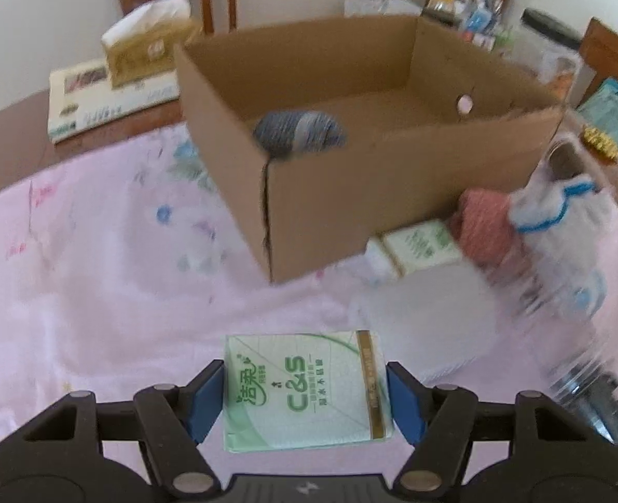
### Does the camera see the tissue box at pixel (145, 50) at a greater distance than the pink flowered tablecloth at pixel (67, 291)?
yep

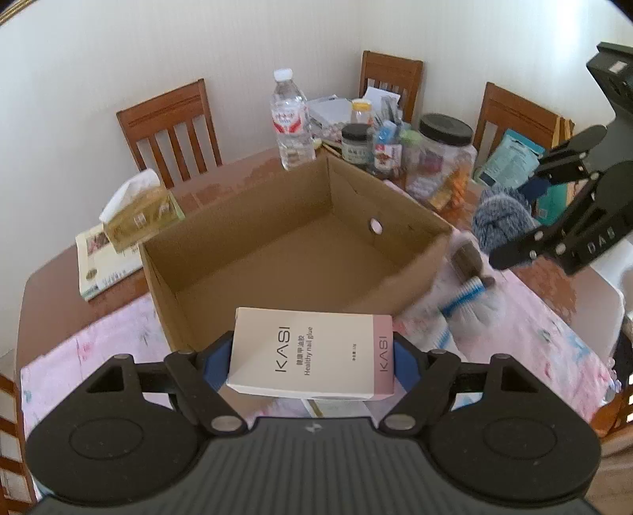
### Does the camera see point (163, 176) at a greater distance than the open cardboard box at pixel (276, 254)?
yep

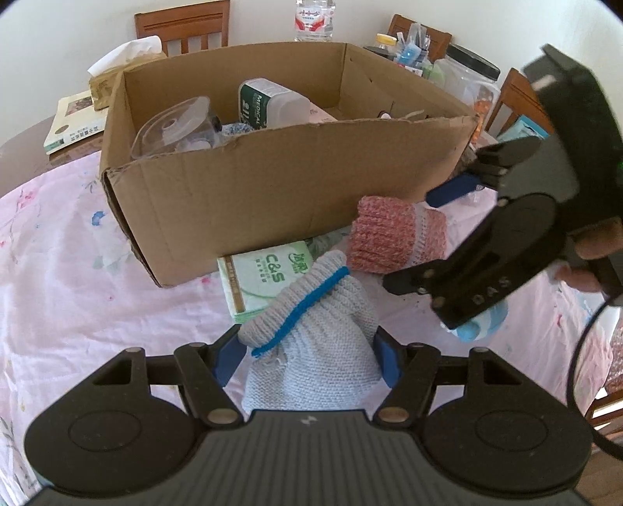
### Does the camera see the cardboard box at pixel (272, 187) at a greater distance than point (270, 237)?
nope

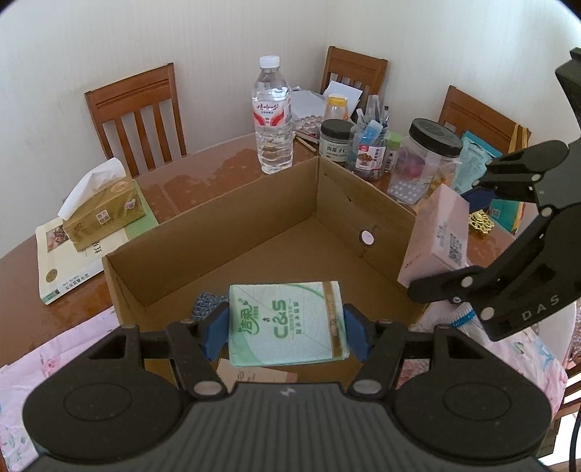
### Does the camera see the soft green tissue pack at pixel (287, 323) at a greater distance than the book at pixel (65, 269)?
nope

